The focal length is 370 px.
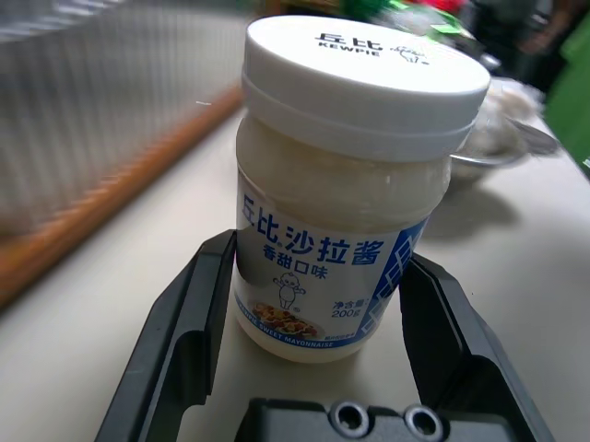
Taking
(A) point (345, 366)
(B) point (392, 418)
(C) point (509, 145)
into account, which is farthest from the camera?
(C) point (509, 145)

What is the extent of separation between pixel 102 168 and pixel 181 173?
2.17 inches

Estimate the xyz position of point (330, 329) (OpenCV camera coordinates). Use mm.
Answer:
(11, 32, 110)

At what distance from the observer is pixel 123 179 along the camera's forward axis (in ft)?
0.606

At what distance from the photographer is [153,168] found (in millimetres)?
205

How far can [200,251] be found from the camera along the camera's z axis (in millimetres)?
97

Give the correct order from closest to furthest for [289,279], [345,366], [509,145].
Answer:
[289,279] < [345,366] < [509,145]

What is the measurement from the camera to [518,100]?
24.7cm

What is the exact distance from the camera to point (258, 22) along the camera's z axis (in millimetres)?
84

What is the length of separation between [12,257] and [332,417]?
0.453 feet

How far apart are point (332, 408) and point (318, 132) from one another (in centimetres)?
5.0

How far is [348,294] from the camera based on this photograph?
9.5 cm

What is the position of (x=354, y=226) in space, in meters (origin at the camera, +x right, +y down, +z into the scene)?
(0.013, 0.001, 0.080)

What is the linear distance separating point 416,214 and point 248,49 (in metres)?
0.050

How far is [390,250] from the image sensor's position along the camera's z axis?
0.285ft

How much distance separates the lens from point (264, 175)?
0.268ft

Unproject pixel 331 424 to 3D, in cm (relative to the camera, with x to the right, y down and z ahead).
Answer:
(0.6, 3.4, 6.0)

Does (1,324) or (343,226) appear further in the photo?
(1,324)

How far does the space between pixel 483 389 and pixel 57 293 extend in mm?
151

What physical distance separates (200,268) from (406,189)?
5.2 cm

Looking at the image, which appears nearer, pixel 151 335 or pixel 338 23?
pixel 151 335

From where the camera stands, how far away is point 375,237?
8.3 centimetres

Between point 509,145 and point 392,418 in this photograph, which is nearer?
point 392,418
